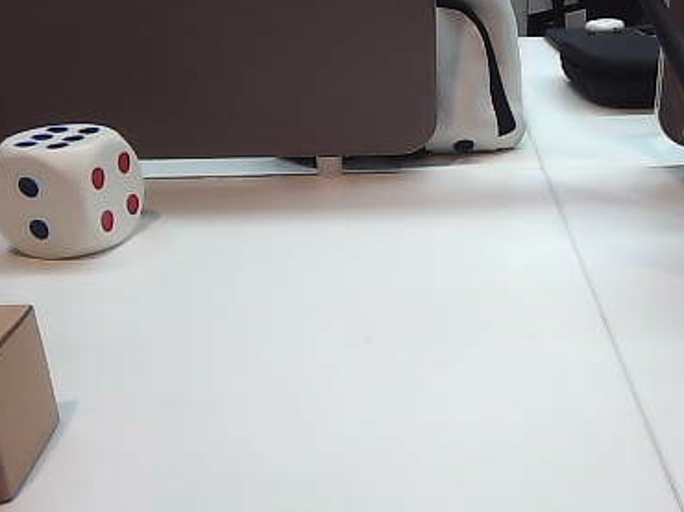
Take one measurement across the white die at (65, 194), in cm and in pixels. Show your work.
Real size ≈ 10.1 cm
Edge pixels: (65, 124), (65, 256)
Apparent size = 256 - 124 = 132 px
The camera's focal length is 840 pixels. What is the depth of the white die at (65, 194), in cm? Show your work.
Distance from the camera = focal length × real size / apparent size = 840 × 10.1 / 132 = 64.3 cm
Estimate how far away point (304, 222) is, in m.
0.671
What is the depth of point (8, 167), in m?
0.595
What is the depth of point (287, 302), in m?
0.545
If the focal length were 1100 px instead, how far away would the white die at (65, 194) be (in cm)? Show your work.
Distance from the camera = focal length × real size / apparent size = 1100 × 10.1 / 132 = 84.2 cm
